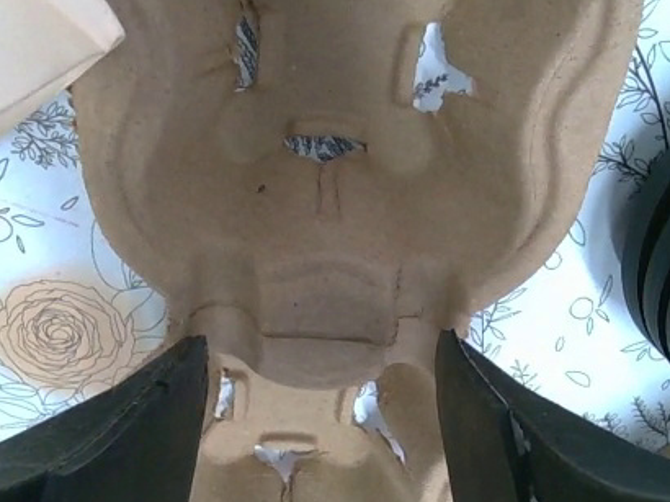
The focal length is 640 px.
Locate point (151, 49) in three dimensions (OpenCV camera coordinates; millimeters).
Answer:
(-33, -36, 117)

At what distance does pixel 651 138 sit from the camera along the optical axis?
182 millimetres

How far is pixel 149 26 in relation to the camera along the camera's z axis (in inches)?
4.52

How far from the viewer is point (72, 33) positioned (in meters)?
0.100

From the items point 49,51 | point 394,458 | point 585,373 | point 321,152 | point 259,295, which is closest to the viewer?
point 49,51

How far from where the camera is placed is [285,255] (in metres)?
0.143

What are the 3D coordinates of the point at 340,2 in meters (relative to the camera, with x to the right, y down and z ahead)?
(0.001, -0.059, 0.153)

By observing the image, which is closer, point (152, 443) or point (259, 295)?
point (152, 443)

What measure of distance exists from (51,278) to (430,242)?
0.356 feet

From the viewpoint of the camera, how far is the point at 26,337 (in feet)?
0.622

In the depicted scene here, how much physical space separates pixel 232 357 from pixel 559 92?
0.296 feet

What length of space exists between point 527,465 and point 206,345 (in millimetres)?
84

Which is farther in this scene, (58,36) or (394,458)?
(394,458)

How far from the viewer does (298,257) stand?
0.143 meters

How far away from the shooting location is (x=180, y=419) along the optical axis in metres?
0.121

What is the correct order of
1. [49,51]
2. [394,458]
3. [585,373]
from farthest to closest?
[585,373] → [394,458] → [49,51]

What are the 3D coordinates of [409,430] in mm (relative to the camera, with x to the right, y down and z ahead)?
(21, 52, 184)

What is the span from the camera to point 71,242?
177 mm

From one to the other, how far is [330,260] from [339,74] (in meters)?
0.050

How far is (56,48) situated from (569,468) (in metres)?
0.091

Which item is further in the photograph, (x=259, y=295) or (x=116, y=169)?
(x=259, y=295)

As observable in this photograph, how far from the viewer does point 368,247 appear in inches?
5.76

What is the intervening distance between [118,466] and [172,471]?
0.100 feet
